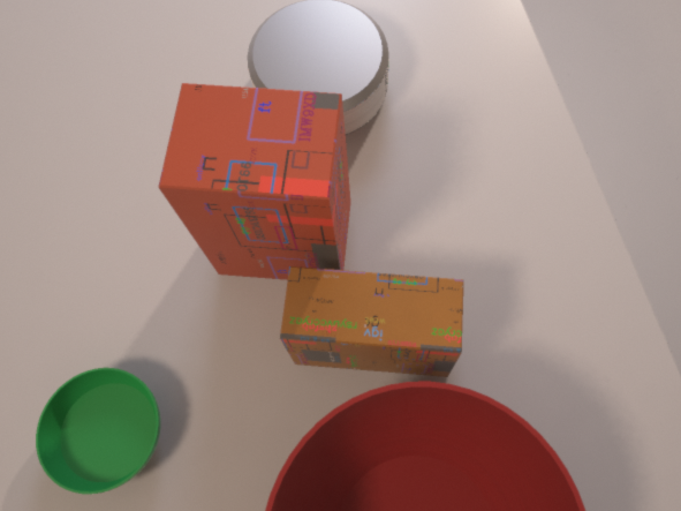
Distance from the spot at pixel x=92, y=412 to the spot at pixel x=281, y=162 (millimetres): 177
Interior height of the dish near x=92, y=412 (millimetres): 14
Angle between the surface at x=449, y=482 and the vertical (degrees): 90
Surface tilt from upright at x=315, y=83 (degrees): 90
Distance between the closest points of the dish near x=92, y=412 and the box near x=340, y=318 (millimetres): 71
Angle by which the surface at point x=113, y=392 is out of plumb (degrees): 90
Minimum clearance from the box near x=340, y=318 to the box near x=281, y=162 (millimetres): 13
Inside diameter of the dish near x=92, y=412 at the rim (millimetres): 58
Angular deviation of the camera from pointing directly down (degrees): 20
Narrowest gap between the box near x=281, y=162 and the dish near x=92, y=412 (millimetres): 69
